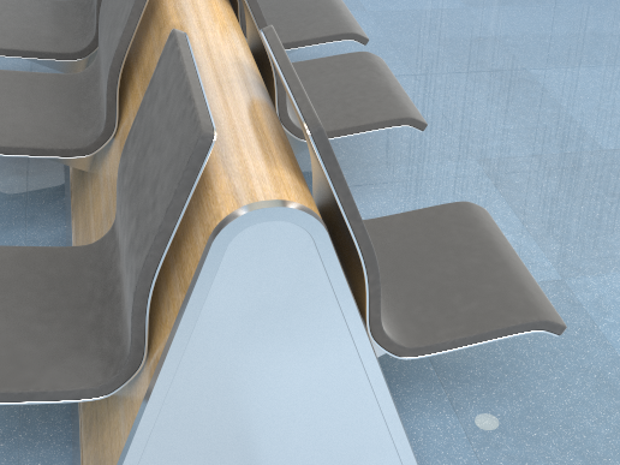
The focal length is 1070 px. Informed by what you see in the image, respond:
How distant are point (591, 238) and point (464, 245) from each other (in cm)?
96

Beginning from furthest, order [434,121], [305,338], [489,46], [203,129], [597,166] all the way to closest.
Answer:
[489,46] > [434,121] > [597,166] > [305,338] > [203,129]

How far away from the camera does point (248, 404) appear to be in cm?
203

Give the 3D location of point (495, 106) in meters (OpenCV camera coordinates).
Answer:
(0.71, -0.48, 4.03)

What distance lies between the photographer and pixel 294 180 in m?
1.92

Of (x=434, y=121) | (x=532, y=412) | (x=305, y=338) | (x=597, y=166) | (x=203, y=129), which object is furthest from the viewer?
(x=434, y=121)

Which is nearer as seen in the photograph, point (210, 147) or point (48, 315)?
point (210, 147)

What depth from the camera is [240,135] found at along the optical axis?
2026mm

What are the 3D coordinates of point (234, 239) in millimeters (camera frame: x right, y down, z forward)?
(-126, 11, 1825)

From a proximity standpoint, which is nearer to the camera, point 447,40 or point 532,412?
point 532,412

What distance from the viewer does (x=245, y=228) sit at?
5.96 feet

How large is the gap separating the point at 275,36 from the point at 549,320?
81 centimetres

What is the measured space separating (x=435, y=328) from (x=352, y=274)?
0.21 m

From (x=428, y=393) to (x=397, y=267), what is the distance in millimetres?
400

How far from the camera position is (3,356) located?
2.08 m

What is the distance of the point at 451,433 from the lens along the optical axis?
250 centimetres

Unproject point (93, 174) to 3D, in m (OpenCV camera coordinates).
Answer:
(-0.60, -0.16, 3.02)

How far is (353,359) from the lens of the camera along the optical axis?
6.63 ft

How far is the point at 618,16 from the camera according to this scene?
495 cm

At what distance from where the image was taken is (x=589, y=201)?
343 cm

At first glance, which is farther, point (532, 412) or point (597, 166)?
point (597, 166)

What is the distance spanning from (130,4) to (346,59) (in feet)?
2.82

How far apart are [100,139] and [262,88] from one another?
701 mm
